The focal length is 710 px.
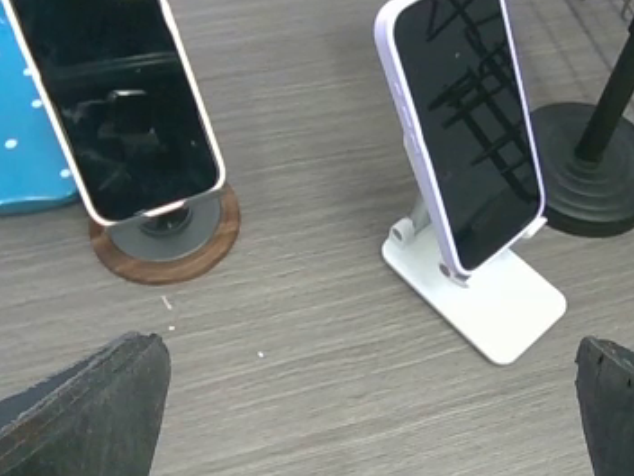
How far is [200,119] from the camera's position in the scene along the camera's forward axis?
38.7 centimetres

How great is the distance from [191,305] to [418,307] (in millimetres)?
136

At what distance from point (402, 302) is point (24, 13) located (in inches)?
9.97

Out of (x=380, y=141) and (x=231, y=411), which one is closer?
(x=231, y=411)

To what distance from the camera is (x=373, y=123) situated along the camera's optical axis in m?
0.510

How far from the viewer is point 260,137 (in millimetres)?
503

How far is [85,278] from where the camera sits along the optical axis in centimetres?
44.2

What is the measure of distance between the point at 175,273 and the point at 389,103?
0.201 meters

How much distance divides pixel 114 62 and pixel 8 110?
0.555ft

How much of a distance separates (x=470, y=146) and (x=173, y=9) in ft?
1.058

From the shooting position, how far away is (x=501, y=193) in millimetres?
373

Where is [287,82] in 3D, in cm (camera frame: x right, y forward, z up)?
(-2.1, 53.3, 11.5)

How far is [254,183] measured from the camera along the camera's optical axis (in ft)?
1.578

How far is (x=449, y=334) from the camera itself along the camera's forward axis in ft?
1.372

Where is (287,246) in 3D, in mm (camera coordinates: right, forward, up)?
(-18, 454, -5)

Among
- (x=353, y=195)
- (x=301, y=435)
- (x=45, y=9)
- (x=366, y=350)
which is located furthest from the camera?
(x=353, y=195)

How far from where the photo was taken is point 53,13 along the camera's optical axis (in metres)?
0.362

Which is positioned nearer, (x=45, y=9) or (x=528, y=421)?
(x=45, y=9)

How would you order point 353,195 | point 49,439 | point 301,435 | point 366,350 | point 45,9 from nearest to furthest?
point 49,439 < point 45,9 < point 301,435 < point 366,350 < point 353,195

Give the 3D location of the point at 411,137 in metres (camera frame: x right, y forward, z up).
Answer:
(0.045, 0.331, 0.047)

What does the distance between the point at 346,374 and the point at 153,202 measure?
5.62 inches

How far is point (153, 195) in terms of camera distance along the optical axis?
38.9cm

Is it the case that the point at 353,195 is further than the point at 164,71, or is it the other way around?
the point at 353,195
